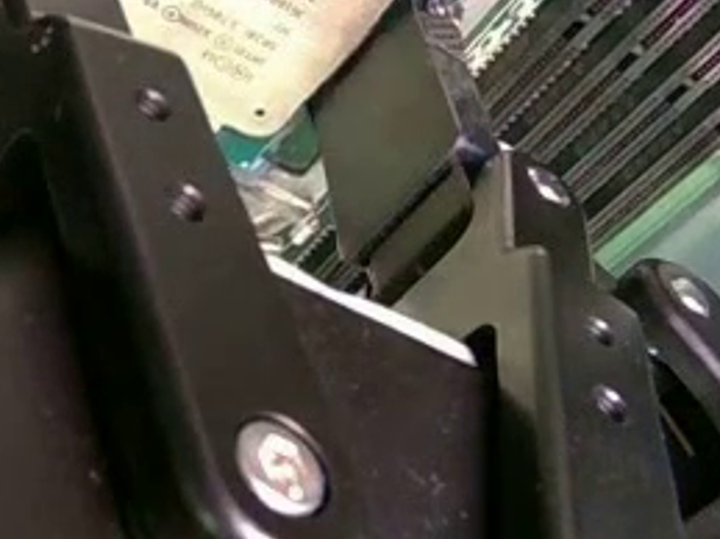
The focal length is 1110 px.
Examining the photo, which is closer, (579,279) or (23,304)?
(23,304)

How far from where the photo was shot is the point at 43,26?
0.299ft

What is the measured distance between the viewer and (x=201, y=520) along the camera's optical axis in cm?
6.4

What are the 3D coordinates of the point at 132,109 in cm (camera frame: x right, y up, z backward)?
(-1.8, 1.3, -8.5)

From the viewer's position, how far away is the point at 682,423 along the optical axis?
0.411ft

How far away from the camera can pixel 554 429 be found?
93 mm

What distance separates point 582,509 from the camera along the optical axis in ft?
0.284

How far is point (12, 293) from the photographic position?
75 mm

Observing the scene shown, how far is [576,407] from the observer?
9.6 cm

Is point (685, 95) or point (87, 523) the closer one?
point (87, 523)

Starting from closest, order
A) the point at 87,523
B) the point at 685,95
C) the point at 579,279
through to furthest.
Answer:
the point at 87,523 < the point at 579,279 < the point at 685,95

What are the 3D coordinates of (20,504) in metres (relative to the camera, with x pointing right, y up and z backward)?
(-0.020, -0.014, -0.064)

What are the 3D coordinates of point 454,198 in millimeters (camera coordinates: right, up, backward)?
(11, 8, -133)

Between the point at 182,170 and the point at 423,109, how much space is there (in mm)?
65

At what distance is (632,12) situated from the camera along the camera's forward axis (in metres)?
0.162

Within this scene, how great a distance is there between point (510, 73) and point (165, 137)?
3.59 inches

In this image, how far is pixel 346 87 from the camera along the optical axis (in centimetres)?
16.1

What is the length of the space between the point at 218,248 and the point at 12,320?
0.62 inches

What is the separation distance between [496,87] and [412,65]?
0.95 inches

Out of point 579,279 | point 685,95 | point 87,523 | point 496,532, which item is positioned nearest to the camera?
point 87,523

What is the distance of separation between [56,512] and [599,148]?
0.130 m

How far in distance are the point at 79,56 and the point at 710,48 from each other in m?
0.110
